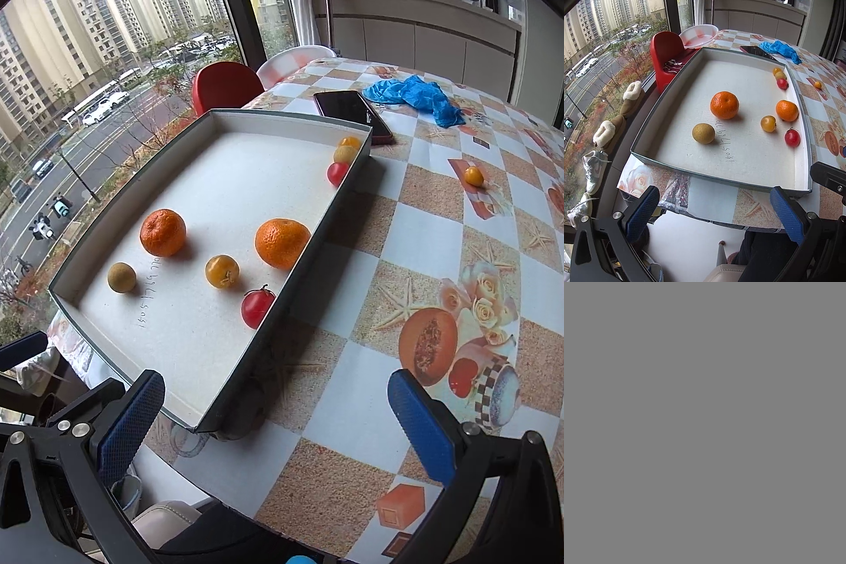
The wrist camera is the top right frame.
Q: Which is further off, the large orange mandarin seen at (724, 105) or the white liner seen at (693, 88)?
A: the white liner
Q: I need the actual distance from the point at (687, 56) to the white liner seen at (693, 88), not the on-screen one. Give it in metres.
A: 0.818 metres
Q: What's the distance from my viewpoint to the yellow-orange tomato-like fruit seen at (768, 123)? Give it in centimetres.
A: 16.4 centimetres
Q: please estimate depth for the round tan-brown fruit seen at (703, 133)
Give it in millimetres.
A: 154 millimetres
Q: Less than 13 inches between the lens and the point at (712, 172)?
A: yep
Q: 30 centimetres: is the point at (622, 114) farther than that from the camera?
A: yep
